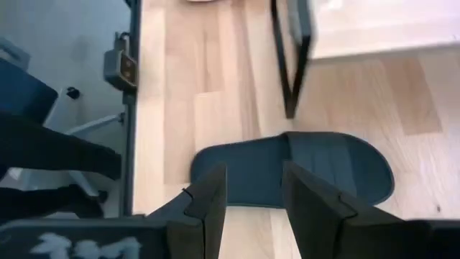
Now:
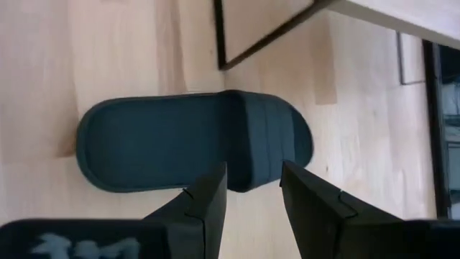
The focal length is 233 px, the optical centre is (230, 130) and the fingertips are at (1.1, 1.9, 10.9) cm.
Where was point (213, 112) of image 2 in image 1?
[275, 150]
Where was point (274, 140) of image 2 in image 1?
[320, 168]
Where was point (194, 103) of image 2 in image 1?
[261, 144]
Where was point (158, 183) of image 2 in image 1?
[235, 201]
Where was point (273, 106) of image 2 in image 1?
[322, 140]
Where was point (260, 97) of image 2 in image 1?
[309, 134]
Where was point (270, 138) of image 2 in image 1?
[316, 166]
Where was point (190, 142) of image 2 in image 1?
[259, 172]
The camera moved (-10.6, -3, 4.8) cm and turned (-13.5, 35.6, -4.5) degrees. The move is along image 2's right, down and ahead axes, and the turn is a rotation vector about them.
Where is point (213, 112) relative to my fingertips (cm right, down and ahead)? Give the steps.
Match in image 1: (275, 150)
Lens distortion: small
Without the rotation = (275, 150) rotated by (13.5, -35.6, 4.5) degrees = (123, 90)
Disparity in x = 123 − 213 = -90 px
Pixels from centre = 123 − 230 = -107 px
Depth = (focal length × move right − pixels from centre × move ahead) ÷ disparity = (233 × (-10.6) − (-107) × 4.8) ÷ (-90) = (-2469.8 − (-513.6)) ÷ (-90) = -1956.2 ÷ (-90) = 21.7 cm
Right of the camera = (x − centre x) × depth ÷ focal length = (213 − 230) × 21.7 ÷ 233 = -1.6 cm
Down from the camera = (y − centre y) × depth ÷ focal length = (112 − 130) × 21.7 ÷ 233 = -1.7 cm
From the fingertips = (right, down, depth) − fingertips = (-1.6, -1.7, 21.7) − (1.1, 1.9, 10.9) = (-2.7, -3.6, 10.8) cm
Would the fingertips close on that exact spot? no
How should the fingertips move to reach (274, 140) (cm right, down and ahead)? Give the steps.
Match in image 1: (320, 168)
Lens distortion: small
Without the rotation = (320, 168) rotated by (13.5, -35.6, 4.5) degrees = (168, 112)
Disparity in x = 168 − 274 = -106 px
Pixels from centre = 168 − 230 = -62 px
Depth = (focal length × move right − pixels from centre × move ahead) ÷ disparity = (233 × (-10.6) − (-62) × 4.8) ÷ (-106) = (-2469.8 − (-297.6)) ÷ (-106) = -2172.2 ÷ (-106) = 20.5 cm
Right of the camera = (x − centre x) × depth ÷ focal length = (274 − 230) × 20.5 ÷ 233 = 3.9 cm
Down from the camera = (y − centre y) × depth ÷ focal length = (140 − 130) × 20.5 ÷ 233 = 0.9 cm
From the fingertips = (right, down, depth) − fingertips = (3.9, 0.9, 20.5) − (1.1, 1.9, 10.9) = (2.8, -1.0, 9.6) cm
Would the fingertips close on that exact spot? no
